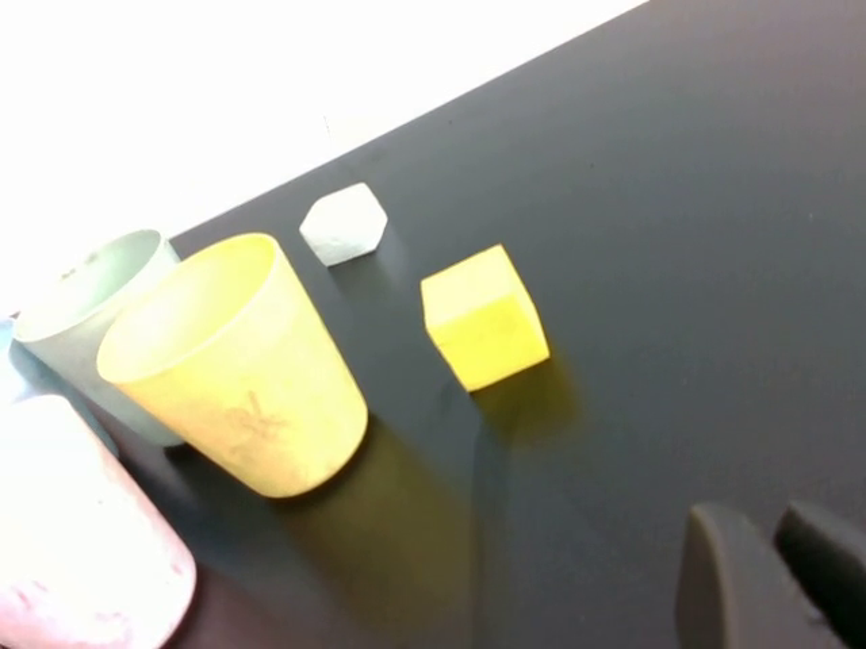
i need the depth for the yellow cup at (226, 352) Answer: 0.286 meters
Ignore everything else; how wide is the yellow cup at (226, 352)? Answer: 0.068 meters
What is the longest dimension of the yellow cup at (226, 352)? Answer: 0.110 meters
